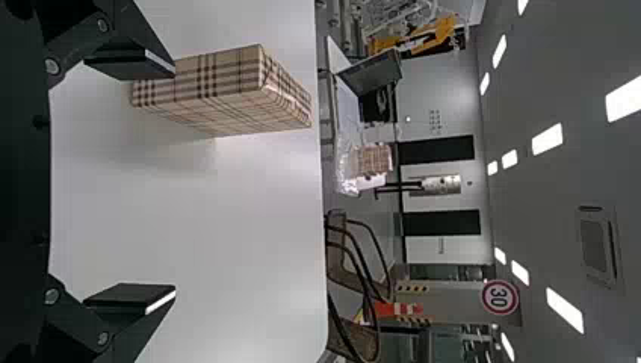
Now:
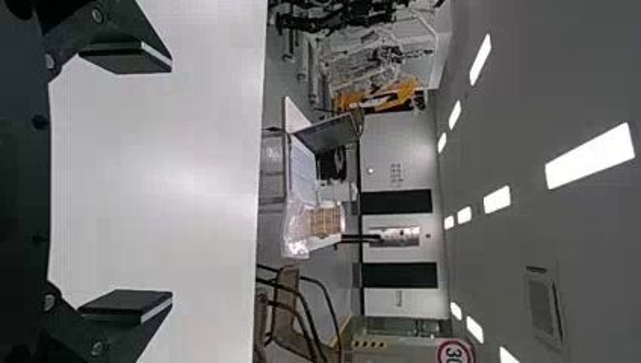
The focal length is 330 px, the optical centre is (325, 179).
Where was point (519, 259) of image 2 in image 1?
[570, 199]
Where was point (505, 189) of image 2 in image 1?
[557, 128]
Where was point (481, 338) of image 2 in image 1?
[527, 281]
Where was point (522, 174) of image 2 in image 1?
[577, 109]
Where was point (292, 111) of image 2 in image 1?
[334, 51]
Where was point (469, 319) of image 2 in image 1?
[514, 263]
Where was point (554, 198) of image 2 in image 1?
[613, 133]
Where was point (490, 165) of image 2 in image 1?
[539, 103]
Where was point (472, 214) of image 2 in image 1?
[518, 157]
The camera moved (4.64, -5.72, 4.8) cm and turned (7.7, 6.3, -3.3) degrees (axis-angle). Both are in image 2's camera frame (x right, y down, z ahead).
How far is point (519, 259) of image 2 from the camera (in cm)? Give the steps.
Match in image 1: (570, 199)
Lens distortion: small
With the camera's turn undone = (570, 199) rotated by (-7.7, -6.3, 3.3) degrees = (519, 254)
Shift in y = 254 - 259 = -5 px, too small to triangulate
Depth by eye: about 437.2 cm
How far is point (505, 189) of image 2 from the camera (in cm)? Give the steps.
Match in image 1: (557, 128)
Lens distortion: small
With the camera's turn undone = (557, 128) rotated by (-7.7, -6.3, 3.3) degrees = (506, 186)
Shift in y = 186 - 189 = -3 px, too small to triangulate
Depth by eye: about 473.5 cm
